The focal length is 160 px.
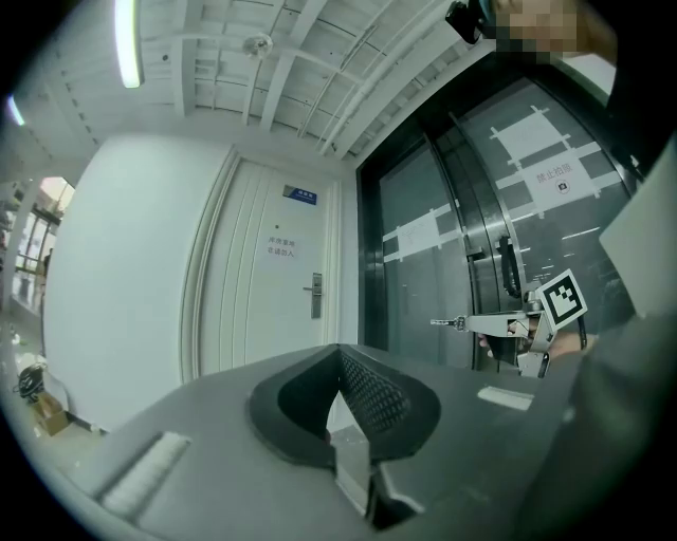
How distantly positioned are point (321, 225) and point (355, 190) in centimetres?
60.4

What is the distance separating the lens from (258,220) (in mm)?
1056

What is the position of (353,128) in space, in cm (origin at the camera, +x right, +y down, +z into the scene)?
(14.6, -135.4, 127.0)

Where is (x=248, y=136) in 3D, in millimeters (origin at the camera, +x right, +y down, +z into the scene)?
(-813, -1163, 1078)

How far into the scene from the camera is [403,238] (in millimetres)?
1129

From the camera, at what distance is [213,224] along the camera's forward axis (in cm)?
87.0

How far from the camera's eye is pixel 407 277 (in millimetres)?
1048

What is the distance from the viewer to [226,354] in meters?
0.792

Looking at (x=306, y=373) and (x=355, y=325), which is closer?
(x=306, y=373)

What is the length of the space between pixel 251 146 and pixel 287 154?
0.328 meters

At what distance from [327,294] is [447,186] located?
3.461ft

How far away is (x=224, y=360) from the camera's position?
2.542 feet

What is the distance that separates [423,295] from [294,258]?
0.908m

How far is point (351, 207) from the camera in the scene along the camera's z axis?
1.464 m

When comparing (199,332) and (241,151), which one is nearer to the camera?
(199,332)

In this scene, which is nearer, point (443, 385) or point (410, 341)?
point (443, 385)

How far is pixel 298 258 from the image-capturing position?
1.148m

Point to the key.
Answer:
(446,322)
